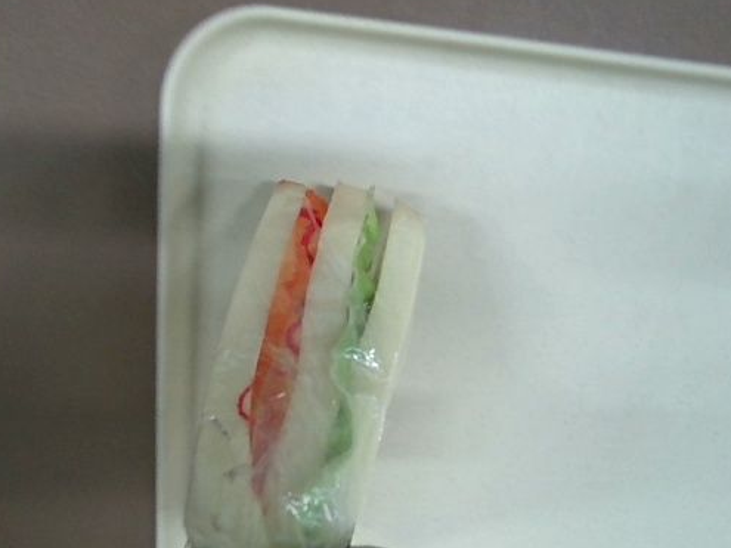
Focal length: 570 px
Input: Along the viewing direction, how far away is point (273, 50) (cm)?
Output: 20.5
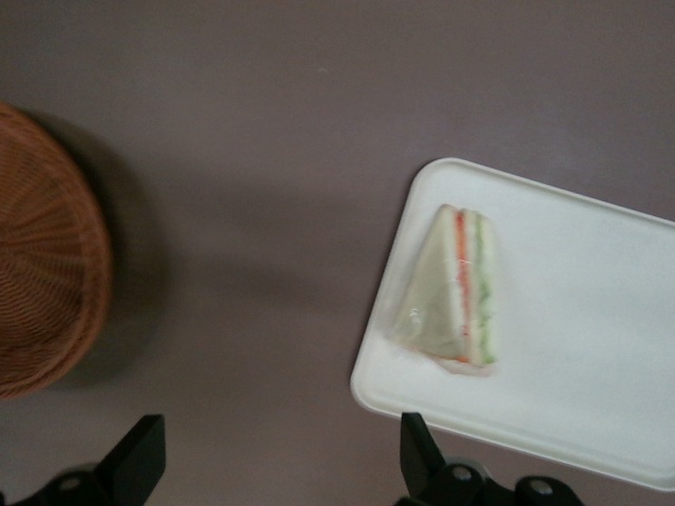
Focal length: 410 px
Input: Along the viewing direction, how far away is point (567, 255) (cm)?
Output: 39.3
